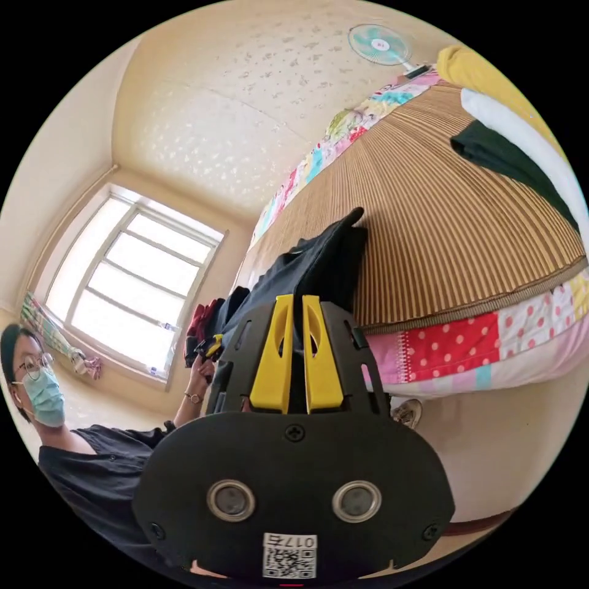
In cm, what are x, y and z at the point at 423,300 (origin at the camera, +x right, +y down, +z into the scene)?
(14.5, 0.0, 15.9)

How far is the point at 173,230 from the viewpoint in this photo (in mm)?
1762

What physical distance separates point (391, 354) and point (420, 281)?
3.68 inches

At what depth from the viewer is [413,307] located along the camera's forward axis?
167 millimetres

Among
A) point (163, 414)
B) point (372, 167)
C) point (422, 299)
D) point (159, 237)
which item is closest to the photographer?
point (422, 299)

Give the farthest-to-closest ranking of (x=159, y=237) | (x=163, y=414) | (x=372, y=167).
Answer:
1. (x=159, y=237)
2. (x=163, y=414)
3. (x=372, y=167)

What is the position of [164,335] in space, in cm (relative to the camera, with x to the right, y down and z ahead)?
(-131.5, 35.6, 143.8)

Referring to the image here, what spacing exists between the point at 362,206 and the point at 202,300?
1747mm

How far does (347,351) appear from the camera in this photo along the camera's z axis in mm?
77

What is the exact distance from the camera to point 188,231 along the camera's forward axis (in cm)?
183.4

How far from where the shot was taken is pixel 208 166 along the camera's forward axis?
1.37m

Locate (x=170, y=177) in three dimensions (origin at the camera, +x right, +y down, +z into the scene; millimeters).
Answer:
(-1497, -1492, 1444)

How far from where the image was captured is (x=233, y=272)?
1887 millimetres

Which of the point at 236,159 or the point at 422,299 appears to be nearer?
the point at 422,299

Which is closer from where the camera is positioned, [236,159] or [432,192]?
[432,192]

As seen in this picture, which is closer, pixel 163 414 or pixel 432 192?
pixel 432 192

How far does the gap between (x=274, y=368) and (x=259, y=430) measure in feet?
0.10

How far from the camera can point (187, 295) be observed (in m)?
1.66

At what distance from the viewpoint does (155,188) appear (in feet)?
4.83

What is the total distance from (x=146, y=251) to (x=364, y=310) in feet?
7.56

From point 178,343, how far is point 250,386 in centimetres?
179.4

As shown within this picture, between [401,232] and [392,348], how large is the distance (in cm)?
17.1

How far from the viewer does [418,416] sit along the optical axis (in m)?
0.43
